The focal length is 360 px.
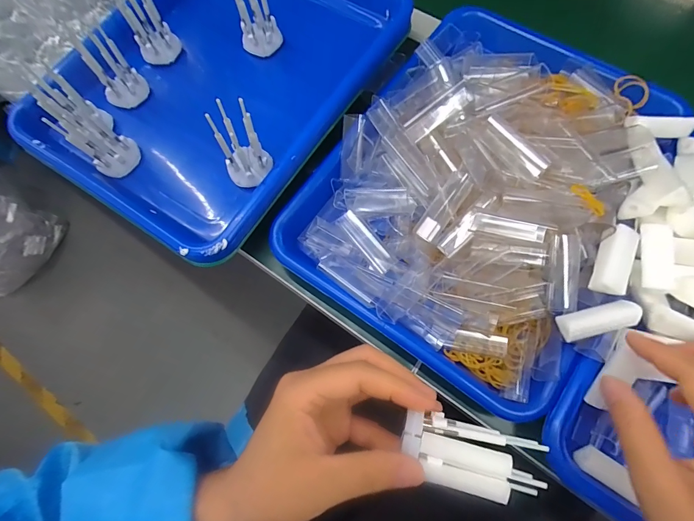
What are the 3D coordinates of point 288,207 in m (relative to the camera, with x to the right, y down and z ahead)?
(-0.050, -0.045, 0.310)

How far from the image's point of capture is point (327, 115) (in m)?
0.335

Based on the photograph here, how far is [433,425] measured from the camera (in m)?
0.202

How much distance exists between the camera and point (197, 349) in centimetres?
115.8

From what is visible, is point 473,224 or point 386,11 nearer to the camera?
point 473,224

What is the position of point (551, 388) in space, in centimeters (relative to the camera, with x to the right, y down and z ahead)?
(14.4, 9.0, 25.7)

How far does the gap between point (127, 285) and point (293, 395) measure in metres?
1.079

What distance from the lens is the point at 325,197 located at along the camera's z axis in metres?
0.328

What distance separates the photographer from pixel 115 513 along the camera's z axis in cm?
21.1

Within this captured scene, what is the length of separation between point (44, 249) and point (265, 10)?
3.840 ft

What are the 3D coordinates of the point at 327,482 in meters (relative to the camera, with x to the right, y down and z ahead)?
(-0.010, 0.114, 0.187)

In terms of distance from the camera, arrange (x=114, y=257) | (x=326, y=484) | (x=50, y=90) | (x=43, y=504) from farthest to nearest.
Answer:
(x=114, y=257) > (x=50, y=90) > (x=43, y=504) > (x=326, y=484)

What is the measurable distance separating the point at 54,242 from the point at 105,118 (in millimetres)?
1069

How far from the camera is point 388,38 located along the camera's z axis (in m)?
0.359

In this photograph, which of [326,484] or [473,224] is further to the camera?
[473,224]

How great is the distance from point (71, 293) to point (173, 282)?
1.203ft

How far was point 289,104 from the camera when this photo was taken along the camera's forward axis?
462 mm

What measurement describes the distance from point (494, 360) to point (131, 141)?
35.9 cm

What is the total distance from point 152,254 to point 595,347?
1082mm

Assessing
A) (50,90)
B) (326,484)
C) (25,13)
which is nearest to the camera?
(326,484)

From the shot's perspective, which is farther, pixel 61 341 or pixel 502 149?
pixel 61 341

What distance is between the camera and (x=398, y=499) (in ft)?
1.062

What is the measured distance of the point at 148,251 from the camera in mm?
1042
